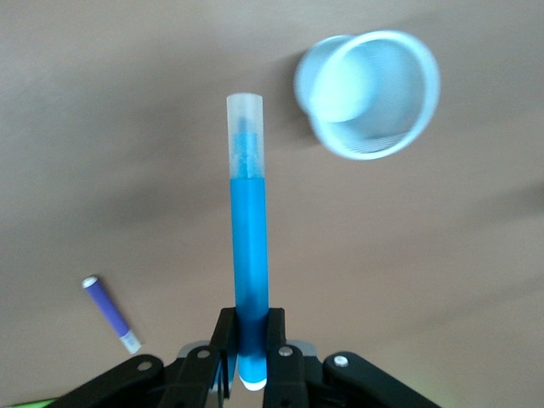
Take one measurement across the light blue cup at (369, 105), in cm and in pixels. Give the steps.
True size ~ 8.9 cm
Endpoints: (360, 35), (377, 158)
Size in the image = sqrt((377 - 360)**2 + (158 - 35)**2) = 124 px
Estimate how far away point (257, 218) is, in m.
0.138
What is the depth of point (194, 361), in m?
0.112
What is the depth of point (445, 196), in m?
0.389
